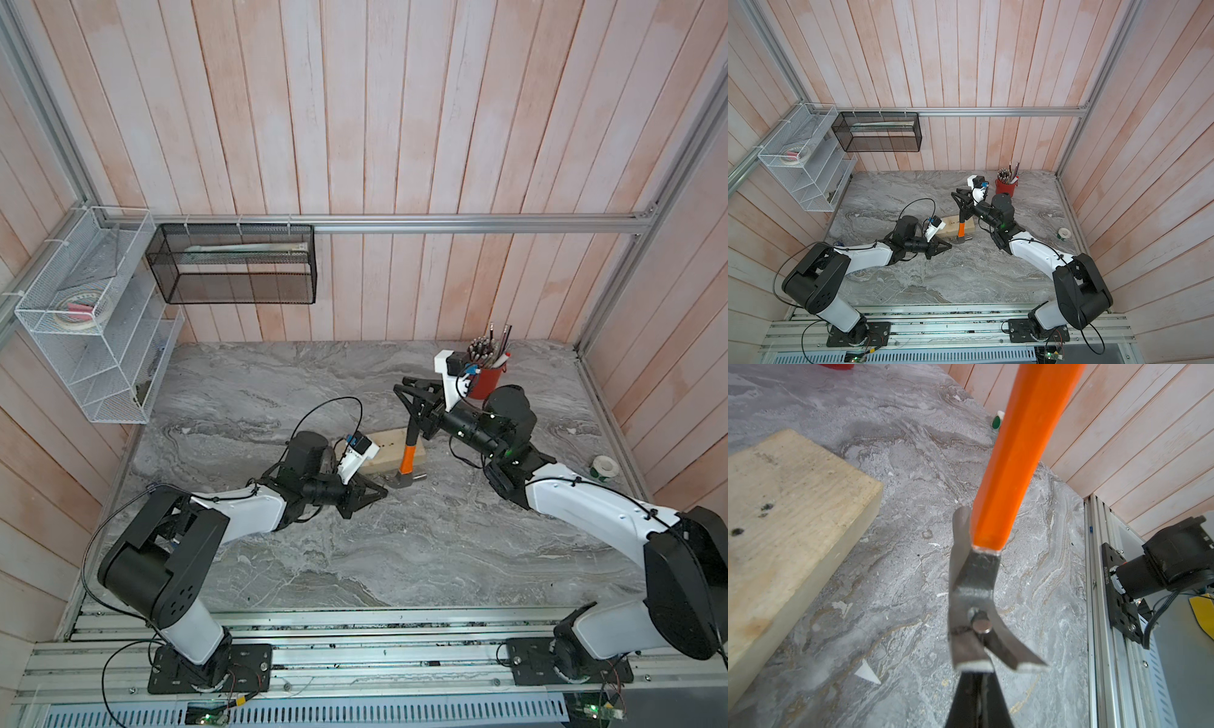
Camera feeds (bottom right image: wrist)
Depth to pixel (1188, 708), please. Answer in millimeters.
Roughly 303 mm
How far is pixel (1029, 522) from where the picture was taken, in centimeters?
Roughly 34.5 cm
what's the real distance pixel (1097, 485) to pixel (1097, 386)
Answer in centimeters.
Roughly 22.6 cm
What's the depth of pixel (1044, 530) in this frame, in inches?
Roughly 14.0 in
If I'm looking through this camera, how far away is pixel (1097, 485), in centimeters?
Roughly 57.7 cm
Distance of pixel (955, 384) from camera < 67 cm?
Yes
